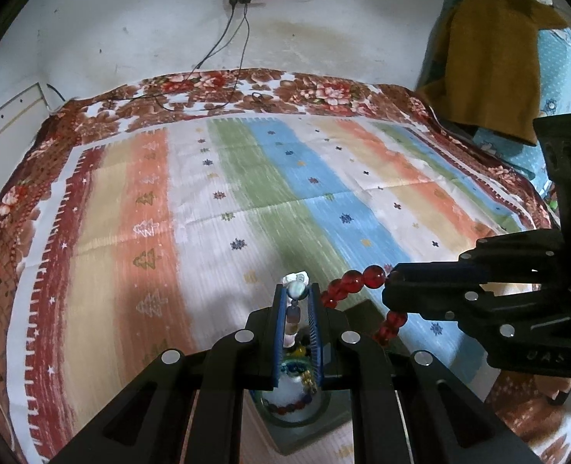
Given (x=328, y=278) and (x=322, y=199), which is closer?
(x=328, y=278)

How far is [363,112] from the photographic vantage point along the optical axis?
922mm

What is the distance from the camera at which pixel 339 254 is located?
1.126 feet

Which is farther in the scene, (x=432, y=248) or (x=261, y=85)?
(x=261, y=85)

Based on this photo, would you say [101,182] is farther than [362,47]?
No

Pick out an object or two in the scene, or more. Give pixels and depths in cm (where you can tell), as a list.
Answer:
- pale mixed-stone bead bracelet (293, 312)
- grey square box (313, 426): 17.3 cm
- striped multicolour cloth (223, 196): 40.1 cm

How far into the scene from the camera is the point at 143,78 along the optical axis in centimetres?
73.7

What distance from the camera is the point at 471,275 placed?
0.098 metres

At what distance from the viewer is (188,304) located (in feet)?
0.824

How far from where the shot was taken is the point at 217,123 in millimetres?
606

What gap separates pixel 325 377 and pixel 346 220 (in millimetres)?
355

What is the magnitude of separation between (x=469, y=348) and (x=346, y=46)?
4.332 ft

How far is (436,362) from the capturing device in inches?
2.26

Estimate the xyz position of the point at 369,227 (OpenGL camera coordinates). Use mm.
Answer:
(145, 8, -396)

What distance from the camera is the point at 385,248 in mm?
364

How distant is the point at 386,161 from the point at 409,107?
76.6 cm

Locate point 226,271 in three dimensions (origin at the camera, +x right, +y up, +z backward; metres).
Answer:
(-0.076, -0.051, -0.295)

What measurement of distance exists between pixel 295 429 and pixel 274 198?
1.145 ft
